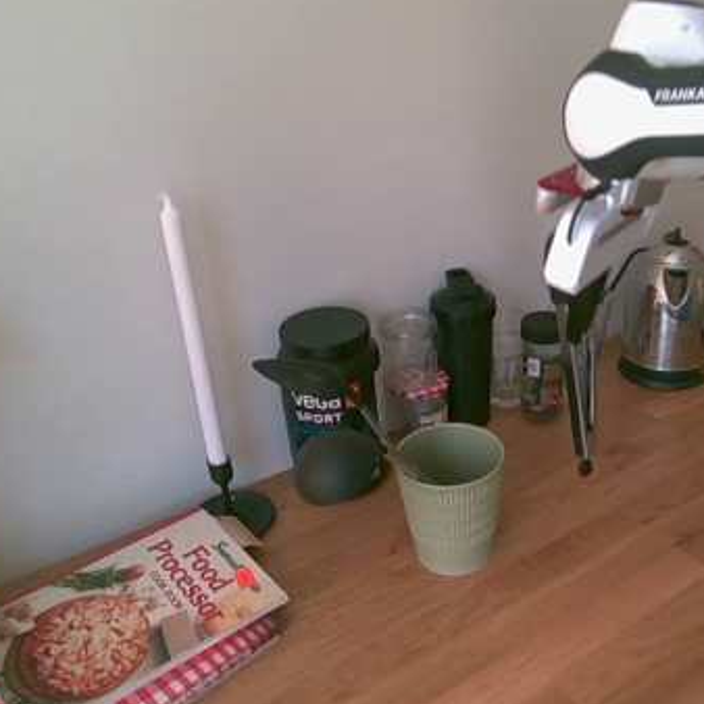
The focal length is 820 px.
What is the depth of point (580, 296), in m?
0.868
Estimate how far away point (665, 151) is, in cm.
59.5
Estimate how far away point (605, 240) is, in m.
0.800
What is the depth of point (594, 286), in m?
0.852
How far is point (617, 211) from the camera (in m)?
0.787
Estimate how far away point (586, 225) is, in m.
0.750
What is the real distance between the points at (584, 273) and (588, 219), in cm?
5.3
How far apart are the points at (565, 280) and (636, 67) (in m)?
0.215
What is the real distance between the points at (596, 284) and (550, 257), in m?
0.100
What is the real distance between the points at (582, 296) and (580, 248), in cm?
11.6
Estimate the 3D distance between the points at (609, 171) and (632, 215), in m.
0.163
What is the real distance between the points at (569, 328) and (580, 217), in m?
0.178
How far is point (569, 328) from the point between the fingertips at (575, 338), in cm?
1.9
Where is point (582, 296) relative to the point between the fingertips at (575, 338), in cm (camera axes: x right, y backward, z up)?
0.1, 4.6, 4.1
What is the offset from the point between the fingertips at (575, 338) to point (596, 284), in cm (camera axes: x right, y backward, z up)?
1.4, 5.8, 5.3
